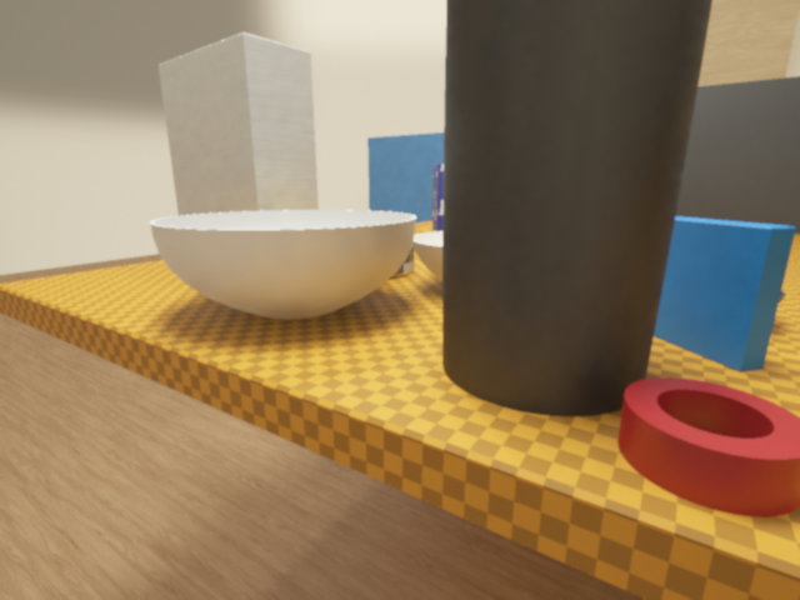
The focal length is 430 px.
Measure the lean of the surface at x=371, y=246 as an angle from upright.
10°
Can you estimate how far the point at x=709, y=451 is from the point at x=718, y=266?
14.1 cm
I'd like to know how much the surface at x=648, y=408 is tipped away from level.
0°
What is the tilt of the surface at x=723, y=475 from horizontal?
90°
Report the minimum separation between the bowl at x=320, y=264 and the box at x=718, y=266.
13.8 cm
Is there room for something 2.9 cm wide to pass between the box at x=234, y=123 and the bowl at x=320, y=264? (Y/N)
Y
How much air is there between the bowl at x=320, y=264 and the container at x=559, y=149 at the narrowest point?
4.9 cm
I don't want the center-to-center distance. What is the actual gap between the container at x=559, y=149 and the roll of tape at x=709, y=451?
0.9 cm
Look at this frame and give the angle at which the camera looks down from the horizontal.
15°
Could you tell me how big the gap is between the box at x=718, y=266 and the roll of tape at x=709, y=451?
7.2 cm
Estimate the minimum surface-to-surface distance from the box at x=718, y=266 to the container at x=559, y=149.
4.5 cm
